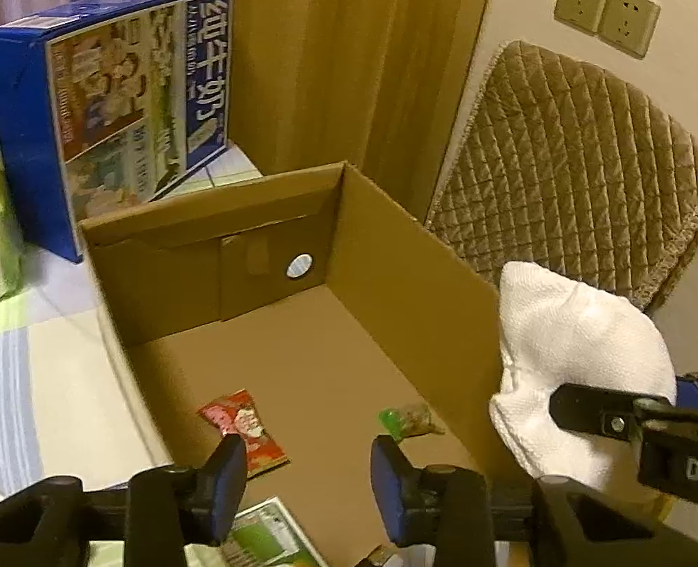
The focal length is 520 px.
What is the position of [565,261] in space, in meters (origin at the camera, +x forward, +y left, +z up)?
(0.745, -0.328, 0.037)

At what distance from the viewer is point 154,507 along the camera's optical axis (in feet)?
0.263

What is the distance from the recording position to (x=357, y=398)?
406 mm

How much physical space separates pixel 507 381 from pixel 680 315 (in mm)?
625

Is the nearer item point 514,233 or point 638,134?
point 638,134

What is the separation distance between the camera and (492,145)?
2.679 feet

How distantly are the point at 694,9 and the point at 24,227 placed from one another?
2.840 ft

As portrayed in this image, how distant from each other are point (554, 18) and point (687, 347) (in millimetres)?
549

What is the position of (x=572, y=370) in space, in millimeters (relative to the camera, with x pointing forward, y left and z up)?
(200, -93, -34)

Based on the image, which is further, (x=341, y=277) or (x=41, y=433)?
(x=341, y=277)

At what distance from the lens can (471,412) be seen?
369mm

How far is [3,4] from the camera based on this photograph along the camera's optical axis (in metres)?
0.994

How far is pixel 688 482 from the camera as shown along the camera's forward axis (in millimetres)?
120

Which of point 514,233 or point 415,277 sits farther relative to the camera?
point 514,233

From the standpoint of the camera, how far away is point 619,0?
61.1cm

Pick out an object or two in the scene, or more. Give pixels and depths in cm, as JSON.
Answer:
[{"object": "open cardboard box", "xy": [395, 266], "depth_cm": 40.0}]

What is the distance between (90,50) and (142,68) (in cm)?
7.7

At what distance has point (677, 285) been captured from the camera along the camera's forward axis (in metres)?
0.670
